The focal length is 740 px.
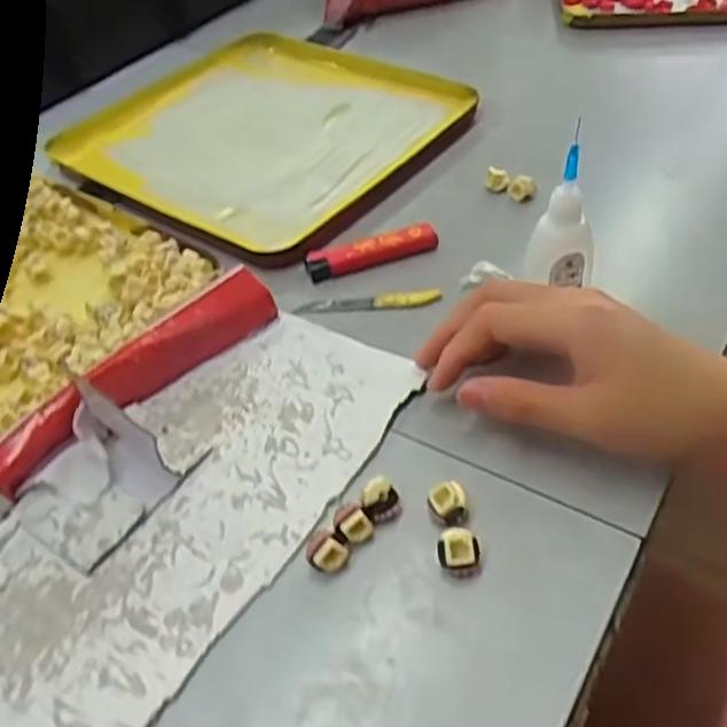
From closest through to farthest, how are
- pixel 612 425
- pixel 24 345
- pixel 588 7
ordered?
pixel 612 425 < pixel 24 345 < pixel 588 7

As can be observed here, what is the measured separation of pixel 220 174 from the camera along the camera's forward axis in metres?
0.504

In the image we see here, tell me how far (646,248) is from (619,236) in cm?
4.1

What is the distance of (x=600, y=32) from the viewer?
62.6 cm

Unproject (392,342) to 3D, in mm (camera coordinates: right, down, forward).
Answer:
(15, -11, 385)

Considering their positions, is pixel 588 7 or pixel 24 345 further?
pixel 588 7

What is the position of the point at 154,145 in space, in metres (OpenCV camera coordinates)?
(-0.148, -0.154, 0.523)

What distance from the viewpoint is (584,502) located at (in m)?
0.312

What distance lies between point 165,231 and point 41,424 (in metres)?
0.172

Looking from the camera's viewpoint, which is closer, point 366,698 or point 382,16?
point 366,698

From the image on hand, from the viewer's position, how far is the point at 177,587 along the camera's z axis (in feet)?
0.975

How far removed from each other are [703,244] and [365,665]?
801 mm

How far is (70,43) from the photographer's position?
64.9cm

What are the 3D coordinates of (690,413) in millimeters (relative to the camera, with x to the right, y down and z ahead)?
(136, 21, 307)

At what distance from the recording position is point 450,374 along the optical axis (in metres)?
0.341

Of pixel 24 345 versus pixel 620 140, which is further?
pixel 620 140

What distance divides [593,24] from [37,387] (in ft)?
1.749

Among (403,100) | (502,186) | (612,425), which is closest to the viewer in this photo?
(612,425)

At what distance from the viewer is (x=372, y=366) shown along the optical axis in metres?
0.373

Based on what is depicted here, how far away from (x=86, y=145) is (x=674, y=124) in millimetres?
549

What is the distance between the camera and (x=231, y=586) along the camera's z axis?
0.971ft

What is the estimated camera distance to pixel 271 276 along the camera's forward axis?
44.6 cm

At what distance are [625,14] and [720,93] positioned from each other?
131mm
